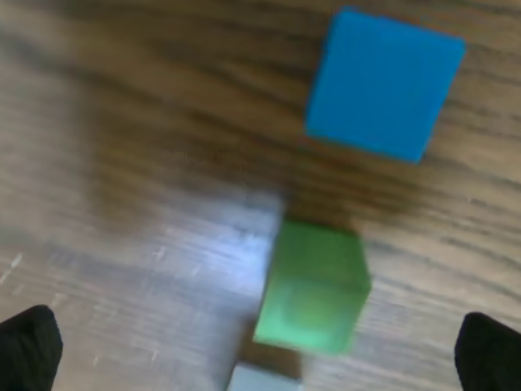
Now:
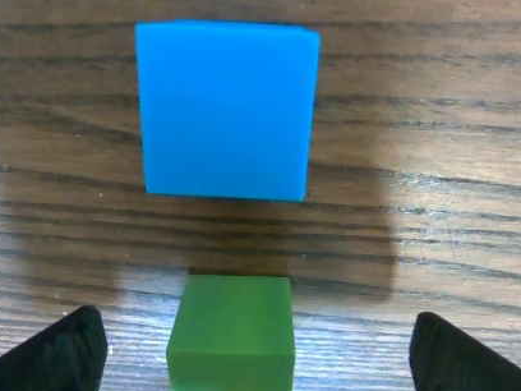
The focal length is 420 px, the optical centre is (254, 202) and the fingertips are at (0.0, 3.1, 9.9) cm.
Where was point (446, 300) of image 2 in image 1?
[482, 285]
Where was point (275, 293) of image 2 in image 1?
[350, 249]
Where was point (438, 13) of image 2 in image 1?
out of view
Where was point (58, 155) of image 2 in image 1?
[212, 99]
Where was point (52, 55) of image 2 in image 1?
[234, 22]
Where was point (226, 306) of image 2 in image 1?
[315, 247]
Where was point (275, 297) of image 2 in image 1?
[351, 249]
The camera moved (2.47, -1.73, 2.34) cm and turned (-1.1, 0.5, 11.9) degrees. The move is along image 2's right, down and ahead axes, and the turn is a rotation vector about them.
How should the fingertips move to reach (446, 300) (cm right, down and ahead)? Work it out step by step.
In image 1: (482, 285)
Lens distortion: small
Without the rotation = (482, 285) rotated by (1.1, -0.5, -11.9) degrees = (488, 228)
Parallax in y = 228 - 300 = -72 px
Pixels from centre = 228 - 202 = 26 px
Depth = (focal length * move down - pixels from centre * move ahead) / parallax = (420 * (-1.73) - 26 * 2.34) / (-72) = (-726.6 - 60.84) / (-72) = -787.44 / (-72) = 10.9 cm
Right of the camera = (x - centre x) * depth / focal length = (446 - 254) * 10.9 / 420 = 5.0 cm
Down from the camera = (y - centre y) * depth / focal length = (300 - 202) * 10.9 / 420 = 2.5 cm
From the fingertips = (right, down, depth) - fingertips = (5.0, 2.5, 10.9) - (0.0, 3.1, 9.9) = (5.0, -0.6, 1.0) cm
Between the fingers? maybe
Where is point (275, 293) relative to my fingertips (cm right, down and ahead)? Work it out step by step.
In image 1: (350, 249)
Lens distortion: small
Without the rotation = (350, 249) rotated by (1.1, -0.5, -11.9) degrees = (353, 220)
Parallax in x = 353 - 275 = 78 px
Pixels from centre = 353 - 254 = 99 px
Depth = (focal length * move right - pixels from centre * move ahead) / parallax = (420 * 2.47 - 99 * 2.34) / 78 = (1037.4 - 231.66) / 78 = 805.74 / 78 = 10.3 cm
Right of the camera = (x - centre x) * depth / focal length = (275 - 254) * 10.3 / 420 = 0.5 cm
Down from the camera = (y - centre y) * depth / focal length = (293 - 202) * 10.3 / 420 = 2.2 cm
From the fingertips = (right, down, depth) - fingertips = (0.5, 2.2, 10.3) - (0.0, 3.1, 9.9) = (0.5, -0.9, 0.4) cm
Between the fingers? maybe
